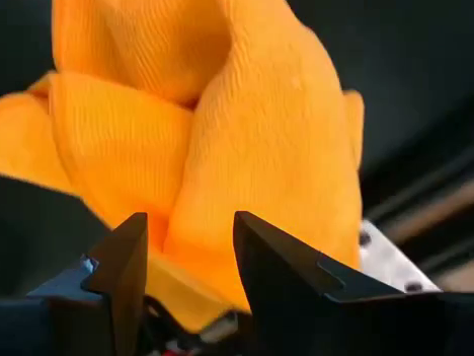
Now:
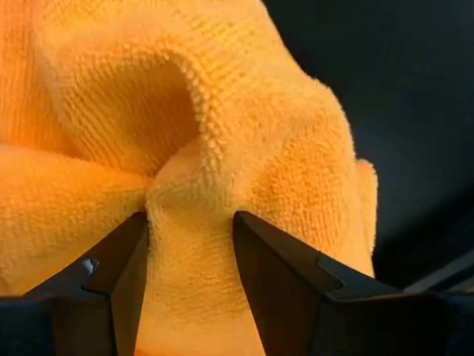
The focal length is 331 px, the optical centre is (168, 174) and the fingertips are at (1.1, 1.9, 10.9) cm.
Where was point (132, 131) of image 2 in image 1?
[176, 66]
